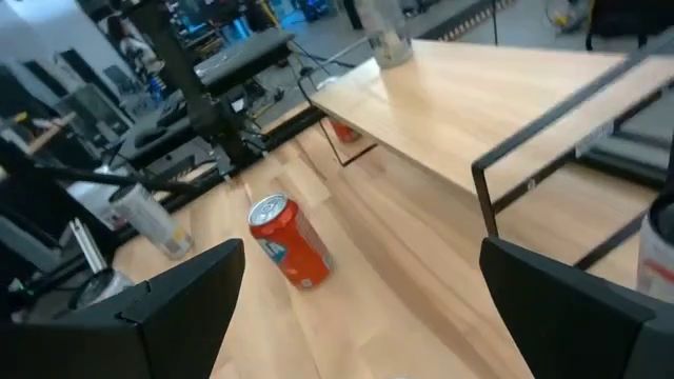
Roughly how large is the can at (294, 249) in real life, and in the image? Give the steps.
True span ≈ 12.9 cm
Endpoints: (261, 200), (318, 283)
Apparent span = √((318 - 261)² + (283 - 200)²) = 101 px
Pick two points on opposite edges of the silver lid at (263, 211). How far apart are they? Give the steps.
True span ≈ 5.1 cm
Endpoints: (248, 221), (286, 198)
Apparent span = √((286 - 248)² + (221 - 198)²) = 44 px
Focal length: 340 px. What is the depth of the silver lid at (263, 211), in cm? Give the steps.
Distance from the camera = focal length · true span / apparent span = 340 · 5.1 / 44 = 39.4 cm
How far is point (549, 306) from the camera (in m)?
0.078
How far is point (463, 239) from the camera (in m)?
0.405
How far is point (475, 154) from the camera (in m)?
0.279
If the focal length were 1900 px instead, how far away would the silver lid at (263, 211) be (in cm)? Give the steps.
Distance from the camera = focal length · true span / apparent span = 1900 · 5.1 / 44 = 220.2 cm
